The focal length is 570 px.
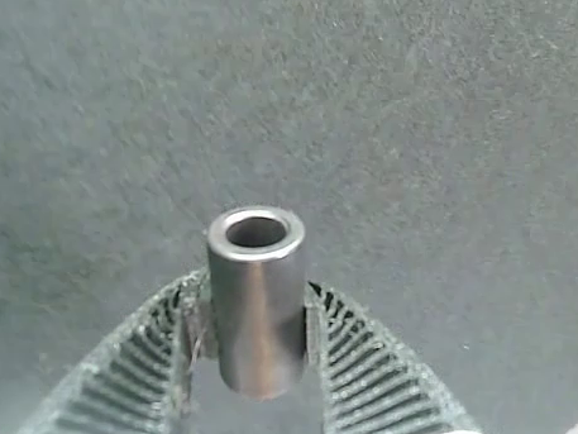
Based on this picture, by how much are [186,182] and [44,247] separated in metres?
0.045

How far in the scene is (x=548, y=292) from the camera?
9.88 inches

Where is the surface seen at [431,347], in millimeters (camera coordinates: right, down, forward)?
(53, 48, 217)

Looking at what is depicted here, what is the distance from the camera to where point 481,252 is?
0.770 feet

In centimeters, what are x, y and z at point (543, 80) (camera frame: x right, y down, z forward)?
(11.7, -6.3, 26.7)

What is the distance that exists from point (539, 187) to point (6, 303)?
0.706ft

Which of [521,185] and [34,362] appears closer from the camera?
[34,362]

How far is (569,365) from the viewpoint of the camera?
25.3 cm

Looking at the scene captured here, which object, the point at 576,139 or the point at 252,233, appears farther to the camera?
the point at 576,139

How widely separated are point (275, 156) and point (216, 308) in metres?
0.087

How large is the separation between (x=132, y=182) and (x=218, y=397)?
6.9 centimetres

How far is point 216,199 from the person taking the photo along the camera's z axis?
0.181m

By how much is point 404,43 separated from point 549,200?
0.098 metres

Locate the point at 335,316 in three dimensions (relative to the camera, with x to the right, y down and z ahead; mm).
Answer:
(9, 19, 113)

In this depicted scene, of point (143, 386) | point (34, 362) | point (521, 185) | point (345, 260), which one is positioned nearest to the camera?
point (143, 386)

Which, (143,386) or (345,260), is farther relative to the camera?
(345,260)

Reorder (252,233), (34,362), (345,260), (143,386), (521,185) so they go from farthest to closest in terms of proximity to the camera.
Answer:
(521,185), (345,260), (34,362), (252,233), (143,386)

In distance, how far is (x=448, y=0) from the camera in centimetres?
24.2

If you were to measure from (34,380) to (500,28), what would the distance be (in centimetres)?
22.9

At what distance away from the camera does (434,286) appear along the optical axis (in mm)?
221

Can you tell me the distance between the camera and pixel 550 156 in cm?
26.3

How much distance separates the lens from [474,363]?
0.743 ft

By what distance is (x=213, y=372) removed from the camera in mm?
172
